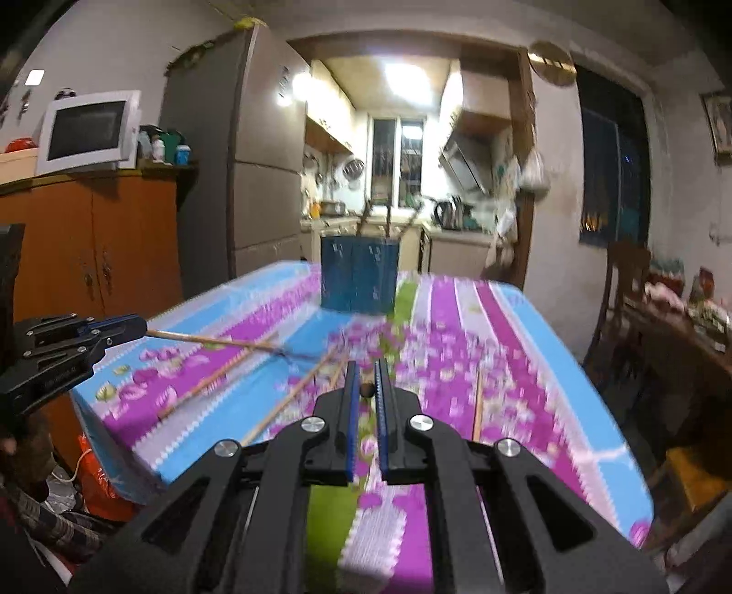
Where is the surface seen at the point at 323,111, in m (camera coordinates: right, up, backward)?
(-0.401, 1.723, -2.080)

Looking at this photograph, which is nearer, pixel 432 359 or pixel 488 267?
pixel 432 359

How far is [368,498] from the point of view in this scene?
7.09 inches

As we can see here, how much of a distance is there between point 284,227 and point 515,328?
117.7 centimetres

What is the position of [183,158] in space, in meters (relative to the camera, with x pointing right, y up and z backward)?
(-0.732, 0.572, -0.826)

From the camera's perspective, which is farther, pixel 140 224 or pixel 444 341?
pixel 140 224

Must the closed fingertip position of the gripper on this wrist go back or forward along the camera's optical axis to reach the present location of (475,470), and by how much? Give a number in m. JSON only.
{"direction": "back", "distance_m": 0.065}

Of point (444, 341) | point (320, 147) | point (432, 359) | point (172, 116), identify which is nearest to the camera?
point (432, 359)

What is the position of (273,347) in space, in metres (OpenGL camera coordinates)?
(-0.138, -0.066, -0.394)

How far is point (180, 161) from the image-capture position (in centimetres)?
82.0

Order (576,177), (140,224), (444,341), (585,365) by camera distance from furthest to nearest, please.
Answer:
(585,365) > (576,177) > (140,224) > (444,341)

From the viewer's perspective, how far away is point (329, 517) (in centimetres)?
16.1

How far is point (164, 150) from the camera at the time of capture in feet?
2.373

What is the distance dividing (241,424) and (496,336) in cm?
41.7

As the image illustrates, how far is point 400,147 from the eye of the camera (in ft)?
11.133

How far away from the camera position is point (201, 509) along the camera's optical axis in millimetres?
43

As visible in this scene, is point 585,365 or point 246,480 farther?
point 585,365

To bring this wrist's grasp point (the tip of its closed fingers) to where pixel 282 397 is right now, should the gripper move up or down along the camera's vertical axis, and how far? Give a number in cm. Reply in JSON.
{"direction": "down", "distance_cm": 7.0}

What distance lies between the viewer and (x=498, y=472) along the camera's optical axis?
0.197 ft

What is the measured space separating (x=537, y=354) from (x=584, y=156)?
1696mm

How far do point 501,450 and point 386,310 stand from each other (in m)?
0.458

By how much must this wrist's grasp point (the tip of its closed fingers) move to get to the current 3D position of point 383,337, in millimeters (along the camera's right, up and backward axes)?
(24, -19, -314)

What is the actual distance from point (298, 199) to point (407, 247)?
199.5 centimetres

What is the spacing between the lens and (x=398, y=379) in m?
0.341

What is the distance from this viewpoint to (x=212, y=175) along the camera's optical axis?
3.028ft

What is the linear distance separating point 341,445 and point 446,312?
511 mm

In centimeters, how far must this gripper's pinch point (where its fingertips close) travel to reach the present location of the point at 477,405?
21.3
